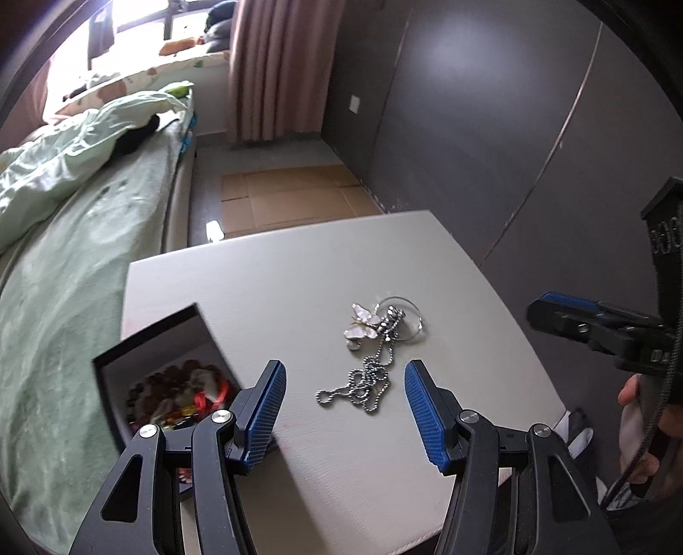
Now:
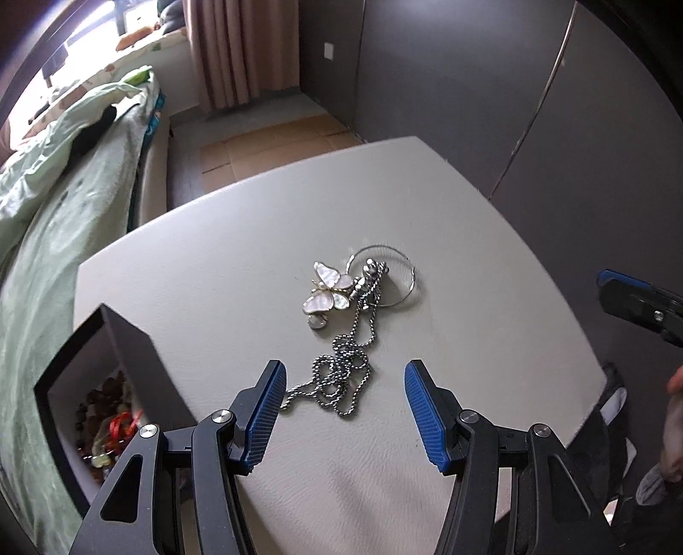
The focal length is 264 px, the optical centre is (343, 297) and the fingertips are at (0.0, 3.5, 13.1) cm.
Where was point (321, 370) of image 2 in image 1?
[354, 379]
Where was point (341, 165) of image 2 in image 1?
[372, 231]
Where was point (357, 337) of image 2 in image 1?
[381, 358]
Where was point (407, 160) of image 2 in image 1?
[421, 233]
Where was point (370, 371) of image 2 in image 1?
[389, 383]
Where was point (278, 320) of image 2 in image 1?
[325, 341]
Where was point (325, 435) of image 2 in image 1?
[355, 425]
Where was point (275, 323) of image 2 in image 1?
[323, 343]
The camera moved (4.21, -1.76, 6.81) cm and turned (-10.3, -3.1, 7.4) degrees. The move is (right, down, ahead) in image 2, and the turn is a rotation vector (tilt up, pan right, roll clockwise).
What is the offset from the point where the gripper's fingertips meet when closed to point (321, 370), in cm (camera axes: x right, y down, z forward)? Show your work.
Match in image 1: (354, 379)
Lens distortion: small
Corrected for the turn = (354, 379) rotated by (10.3, 3.1, -7.4) degrees = (375, 327)
Parallax in x = 375 − 321 = 54 px
Pixels from centre = 375 − 343 = 32 px
Depth = (focal length × move right − pixels from centre × move ahead) / parallax = (264 × 4.21 − 32 × 6.81) / 54 = (1111.44 − 217.92) / 54 = 893.52 / 54 = 16.5 cm
Right of the camera = (x − centre x) × depth / focal length = (321 − 343) × 16.5 / 264 = -1.4 cm
Down from the camera = (y − centre y) × depth / focal length = (370 − 297) × 16.5 / 264 = 4.6 cm
From the fingertips = (right, down, depth) − fingertips = (-1.4, 4.6, 16.5) − (0.0, 3.5, 13.1) = (-1.4, 1.1, 3.4) cm
Would the fingertips close on that exact spot? no
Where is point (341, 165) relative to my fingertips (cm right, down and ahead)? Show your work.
Match in image 1: (372, 231)
Lens distortion: small
Corrected for the turn = (372, 231) rotated by (10.3, 3.1, -7.4) degrees = (376, 173)
Parallax in x = 376 − 341 = 35 px
Pixels from centre = 376 − 343 = 33 px
Depth = (focal length × move right − pixels from centre × move ahead) / parallax = (264 × 4.21 − 33 × 6.81) / 35 = (1111.44 − 224.73) / 35 = 886.71 / 35 = 25.3 cm
Right of the camera ≈ -0.2 cm
Down from the camera ≈ -13.8 cm
From the fingertips = (right, down, depth) − fingertips = (-0.2, -13.8, 25.3) − (0.0, 3.5, 13.1) = (-0.2, -17.3, 12.2) cm
Would the fingertips close on that exact spot? no
